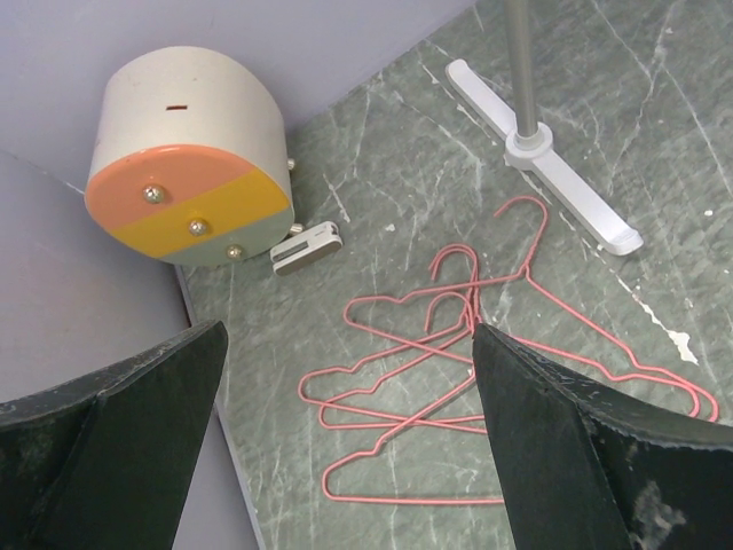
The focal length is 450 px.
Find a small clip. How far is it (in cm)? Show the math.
Location: (318, 241)
Endpoints: (273, 264), (338, 231)
Size in the image = √((338 − 273)² + (264 − 231)²) = 73 px
True size ≈ 10.4 cm
Depth = focal length × true size / size in the image = 450 × 10.4 / 73 = 64.1 cm
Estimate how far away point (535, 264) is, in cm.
52.8
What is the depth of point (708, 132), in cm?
50.9
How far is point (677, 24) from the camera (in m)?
0.57
